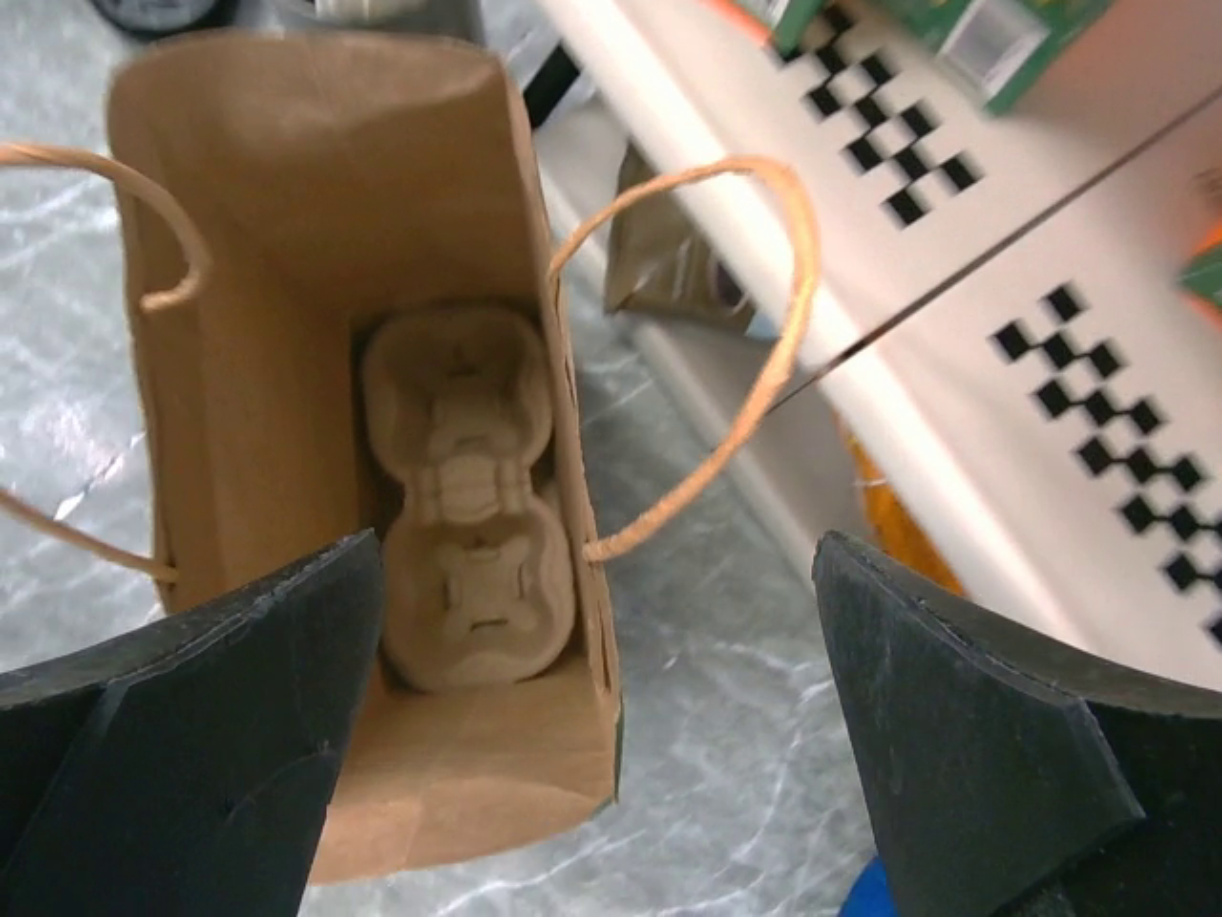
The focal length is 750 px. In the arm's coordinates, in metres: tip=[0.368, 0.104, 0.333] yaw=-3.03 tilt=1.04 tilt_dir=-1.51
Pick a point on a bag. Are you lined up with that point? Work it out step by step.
Bag: pixel (354, 172)
Where the gripper would land if lowered vertically: (581, 567)
Error right in the image ≈ -0.085 m
Error up in the image ≈ 0.136 m
Image right, in the arm's axes = (cos(yaw), sin(yaw)) = (cos(-3.03), sin(-3.03)) = (-0.994, -0.111)
Image up, in the arm's axes = (-sin(yaw), cos(yaw)) = (0.111, -0.994)
Move = error right × image right + error up × image up = -0.085 × (-0.994, -0.111) + 0.136 × (0.111, -0.994) = (0.100, -0.126) m
Target = tip + move = (0.368, 0.104) + (0.100, -0.126) = (0.468, -0.022) m
Length of the move = √(0.100² + (-0.126)²) = 0.161 m
Lined up (within 0.02 m)? 0.161 ≥ 0.02, so no
